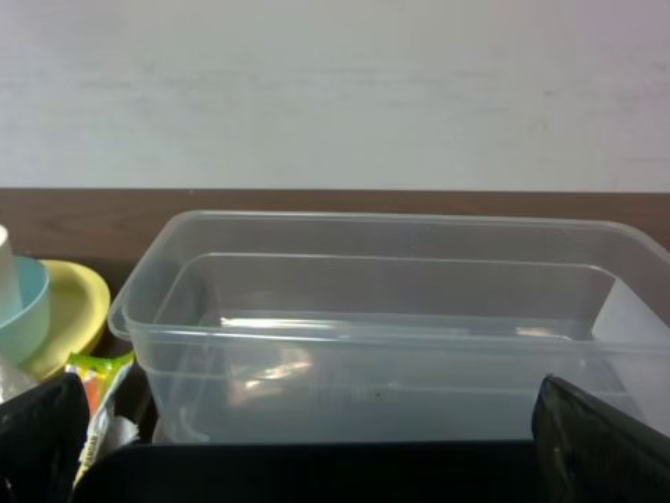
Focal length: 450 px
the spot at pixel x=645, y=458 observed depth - 7 centimeters.
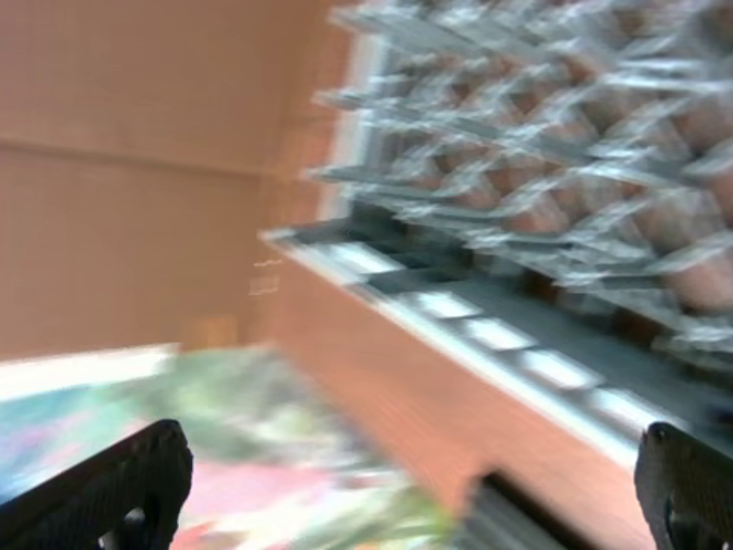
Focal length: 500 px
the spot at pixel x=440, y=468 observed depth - 40 centimeters.
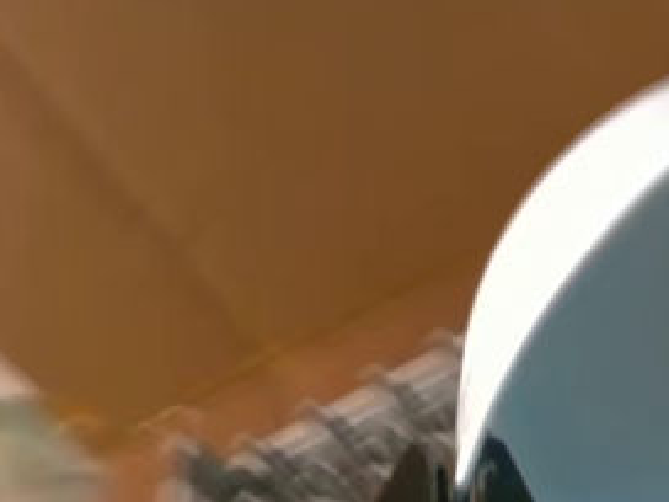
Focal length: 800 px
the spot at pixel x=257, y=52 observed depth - 66 centimeters.
